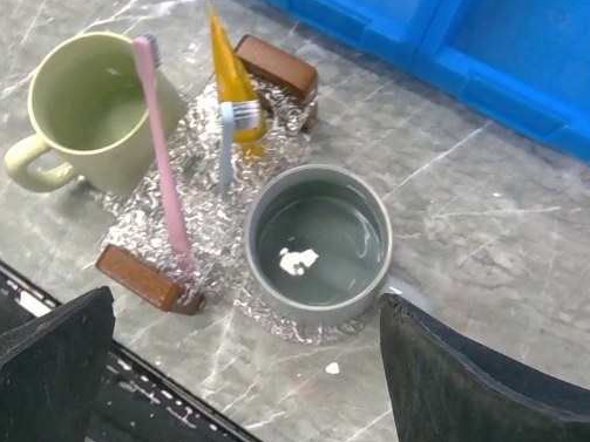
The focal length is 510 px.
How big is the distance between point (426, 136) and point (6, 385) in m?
0.375

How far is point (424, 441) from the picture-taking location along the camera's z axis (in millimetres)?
107

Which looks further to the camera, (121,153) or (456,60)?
(456,60)

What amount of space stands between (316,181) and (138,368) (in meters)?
0.200

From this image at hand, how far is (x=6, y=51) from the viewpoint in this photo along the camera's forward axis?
1.482ft

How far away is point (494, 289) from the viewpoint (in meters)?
0.385

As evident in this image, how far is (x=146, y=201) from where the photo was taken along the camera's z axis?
13.48 inches

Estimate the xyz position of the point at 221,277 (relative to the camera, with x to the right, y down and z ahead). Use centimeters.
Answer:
(-5.7, 4.3, 38.3)

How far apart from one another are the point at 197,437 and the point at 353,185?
218 millimetres

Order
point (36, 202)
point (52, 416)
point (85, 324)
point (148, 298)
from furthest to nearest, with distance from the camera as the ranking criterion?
point (36, 202), point (148, 298), point (85, 324), point (52, 416)

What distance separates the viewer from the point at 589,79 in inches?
16.32

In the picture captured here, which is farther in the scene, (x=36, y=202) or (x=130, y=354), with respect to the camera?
(x=36, y=202)

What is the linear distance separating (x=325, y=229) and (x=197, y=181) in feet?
0.340

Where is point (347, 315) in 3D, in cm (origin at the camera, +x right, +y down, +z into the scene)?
(3.3, 6.0, 32.3)

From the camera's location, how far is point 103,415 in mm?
375

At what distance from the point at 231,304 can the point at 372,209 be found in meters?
0.138

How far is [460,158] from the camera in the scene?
0.409 meters

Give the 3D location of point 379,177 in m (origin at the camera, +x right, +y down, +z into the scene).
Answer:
(0.066, -0.034, 0.408)

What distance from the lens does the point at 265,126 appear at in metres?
0.349

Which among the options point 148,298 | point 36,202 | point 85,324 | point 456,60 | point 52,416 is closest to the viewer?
point 52,416

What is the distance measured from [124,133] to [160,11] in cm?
11.8

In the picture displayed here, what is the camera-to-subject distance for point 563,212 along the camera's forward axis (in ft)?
1.297

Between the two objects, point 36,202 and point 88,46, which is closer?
point 88,46
